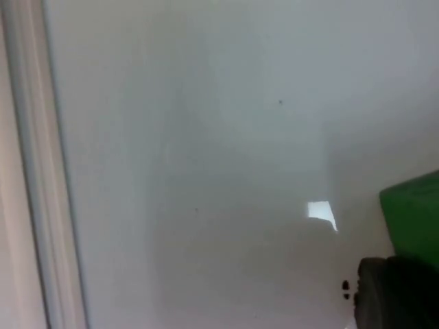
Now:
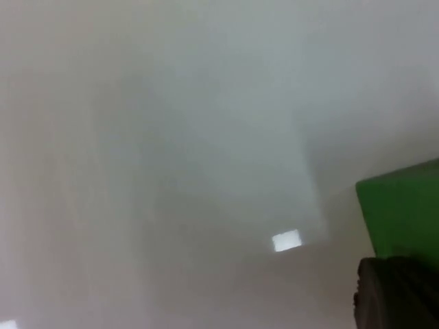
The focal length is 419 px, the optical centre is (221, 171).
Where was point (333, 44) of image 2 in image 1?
out of view
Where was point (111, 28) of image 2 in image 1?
out of view
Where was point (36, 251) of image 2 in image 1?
[314, 164]
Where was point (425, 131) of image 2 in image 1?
out of view
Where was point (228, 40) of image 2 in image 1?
out of view
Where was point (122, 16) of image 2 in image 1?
out of view
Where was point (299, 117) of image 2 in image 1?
out of view
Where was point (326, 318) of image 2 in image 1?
out of view
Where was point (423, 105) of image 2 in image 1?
out of view
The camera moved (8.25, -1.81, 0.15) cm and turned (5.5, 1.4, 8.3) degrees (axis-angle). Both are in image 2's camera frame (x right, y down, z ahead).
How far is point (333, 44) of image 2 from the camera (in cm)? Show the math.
In image 1: out of view, so can't triangulate
Estimated depth ~ 15.0 cm
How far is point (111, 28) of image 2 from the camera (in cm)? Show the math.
In image 1: out of view, so can't triangulate
Estimated depth ~ 14.0 cm
